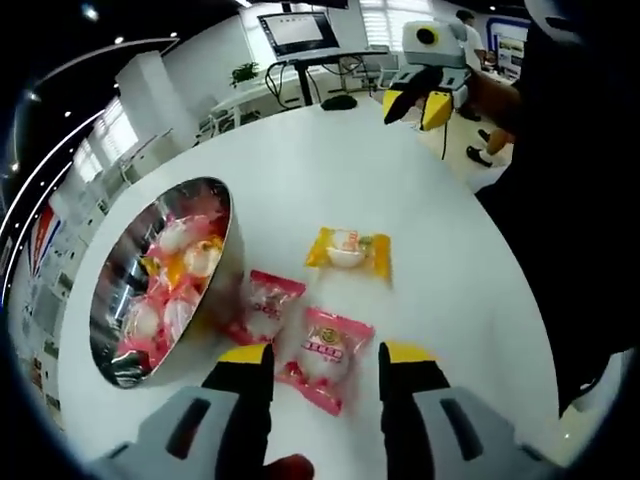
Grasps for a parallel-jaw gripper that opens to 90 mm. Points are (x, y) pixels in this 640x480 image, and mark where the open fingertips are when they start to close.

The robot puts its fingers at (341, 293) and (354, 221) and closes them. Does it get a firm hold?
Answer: Yes

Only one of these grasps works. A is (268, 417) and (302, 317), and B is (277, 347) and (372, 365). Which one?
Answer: B

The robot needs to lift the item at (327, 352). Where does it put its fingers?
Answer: [[289, 344], [363, 372]]

